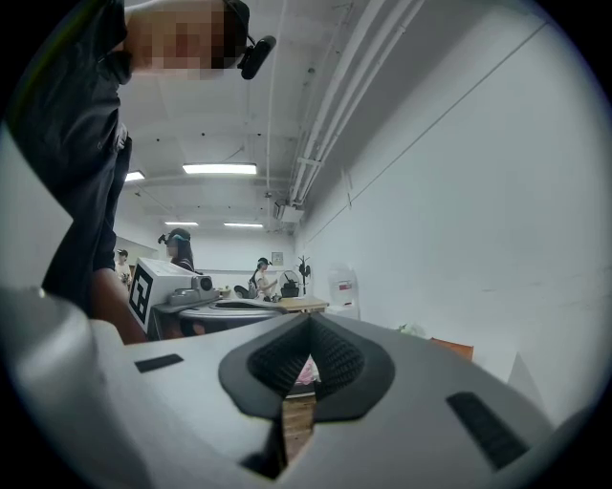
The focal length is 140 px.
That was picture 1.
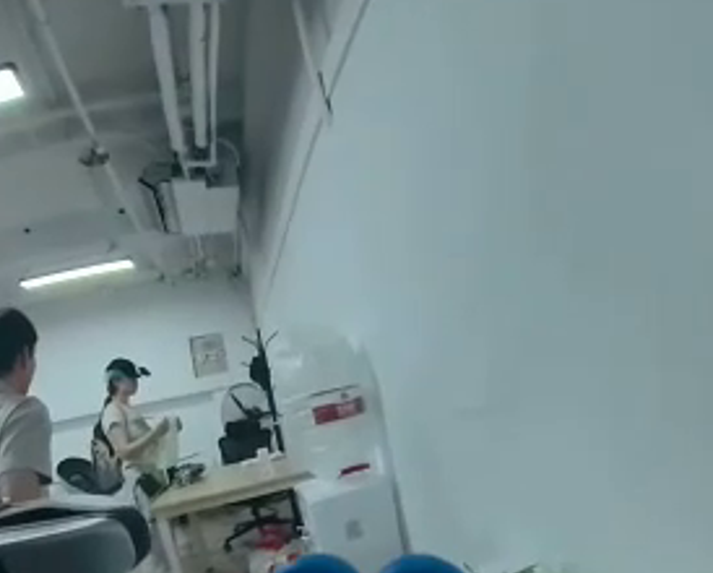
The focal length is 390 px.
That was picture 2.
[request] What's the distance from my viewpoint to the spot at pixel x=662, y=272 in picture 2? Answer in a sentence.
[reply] Seen from the camera, the spot at pixel x=662, y=272 in picture 2 lies at a depth of 0.38 m.
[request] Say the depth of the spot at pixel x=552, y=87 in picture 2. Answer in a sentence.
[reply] In camera coordinates, the spot at pixel x=552, y=87 in picture 2 has a depth of 0.51 m.
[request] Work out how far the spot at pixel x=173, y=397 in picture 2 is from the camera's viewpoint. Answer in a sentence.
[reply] The z-distance from the camera to the spot at pixel x=173, y=397 in picture 2 is 4.64 m.
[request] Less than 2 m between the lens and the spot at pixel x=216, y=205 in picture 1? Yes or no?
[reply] no
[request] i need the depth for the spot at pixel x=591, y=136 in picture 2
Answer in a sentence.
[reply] The estimated depth of the spot at pixel x=591, y=136 in picture 2 from the camera is 0.46 m.
